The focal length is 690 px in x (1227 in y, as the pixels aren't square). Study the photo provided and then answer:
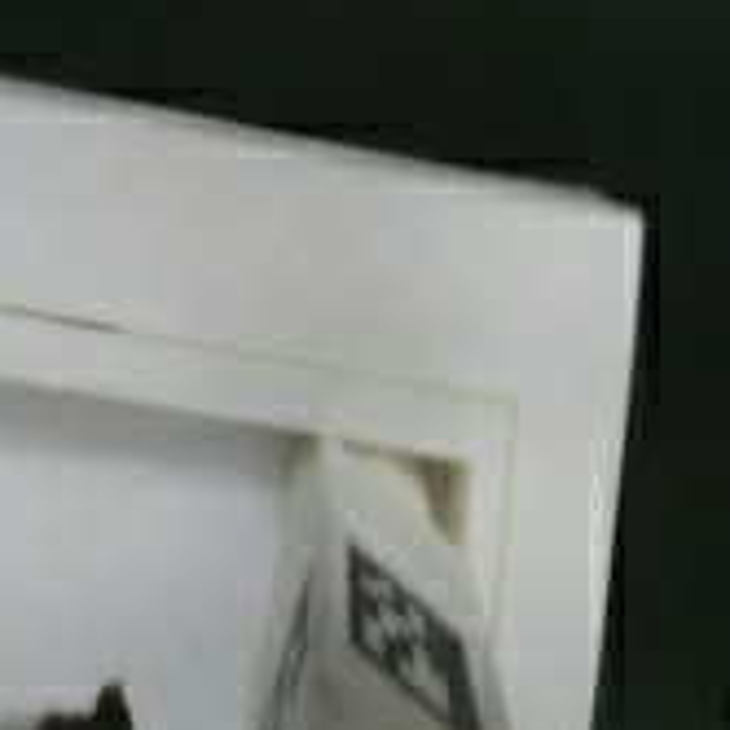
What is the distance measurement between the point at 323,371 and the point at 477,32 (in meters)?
0.055

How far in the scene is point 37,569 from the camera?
0.155 m

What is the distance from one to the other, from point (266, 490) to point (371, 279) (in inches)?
1.83

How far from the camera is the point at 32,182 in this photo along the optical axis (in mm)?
117

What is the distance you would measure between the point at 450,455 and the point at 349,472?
19mm

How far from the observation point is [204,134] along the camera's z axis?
0.118 meters

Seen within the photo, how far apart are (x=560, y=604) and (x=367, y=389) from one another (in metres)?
0.044

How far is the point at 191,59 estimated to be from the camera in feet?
0.473

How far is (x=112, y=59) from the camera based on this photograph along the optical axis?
14.4 centimetres

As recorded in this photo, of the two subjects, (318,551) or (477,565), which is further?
(477,565)

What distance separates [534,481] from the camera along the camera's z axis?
12.8cm

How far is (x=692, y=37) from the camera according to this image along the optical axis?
0.482ft

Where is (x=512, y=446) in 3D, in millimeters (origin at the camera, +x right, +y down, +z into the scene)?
(27, 8, 127)

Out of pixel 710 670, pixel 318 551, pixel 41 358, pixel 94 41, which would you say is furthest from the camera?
pixel 710 670

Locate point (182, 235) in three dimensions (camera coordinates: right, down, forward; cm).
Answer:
(-3.1, -1.2, 12.0)

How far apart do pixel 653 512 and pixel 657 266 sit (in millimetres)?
32

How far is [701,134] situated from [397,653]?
0.103 m

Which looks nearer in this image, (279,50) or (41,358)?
(41,358)

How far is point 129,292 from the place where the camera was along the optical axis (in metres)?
0.120

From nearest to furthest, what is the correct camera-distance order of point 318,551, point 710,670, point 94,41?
1. point 318,551
2. point 94,41
3. point 710,670

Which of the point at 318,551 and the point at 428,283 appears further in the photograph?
the point at 428,283

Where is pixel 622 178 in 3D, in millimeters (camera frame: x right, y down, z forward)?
(56, -23, 150)

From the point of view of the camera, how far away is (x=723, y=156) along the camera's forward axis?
15.0 centimetres
